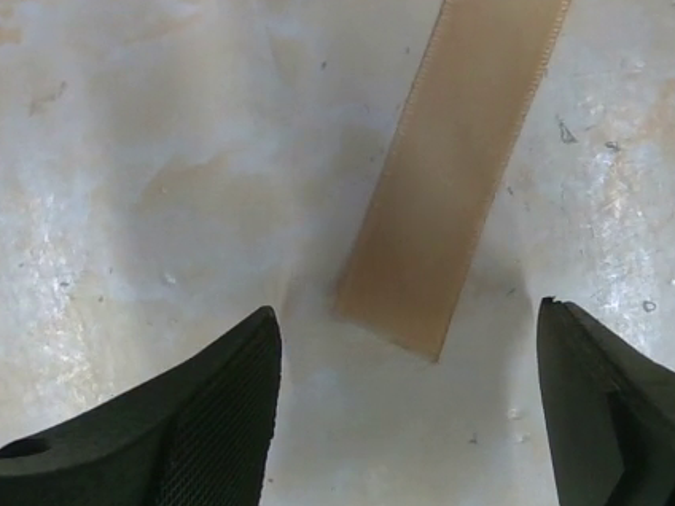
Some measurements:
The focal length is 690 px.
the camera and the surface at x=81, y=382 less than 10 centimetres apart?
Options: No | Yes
No
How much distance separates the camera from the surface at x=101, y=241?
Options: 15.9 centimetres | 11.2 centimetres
15.9 centimetres
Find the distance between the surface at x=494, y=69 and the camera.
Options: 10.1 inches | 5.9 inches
5.9 inches
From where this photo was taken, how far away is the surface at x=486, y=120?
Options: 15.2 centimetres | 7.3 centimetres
15.2 centimetres
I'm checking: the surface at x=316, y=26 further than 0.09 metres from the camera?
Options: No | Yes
Yes
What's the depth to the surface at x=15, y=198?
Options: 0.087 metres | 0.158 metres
0.158 metres
